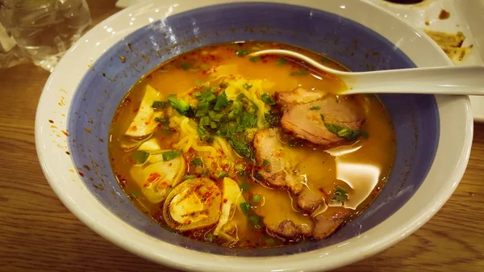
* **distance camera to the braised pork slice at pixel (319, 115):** 28.7 cm
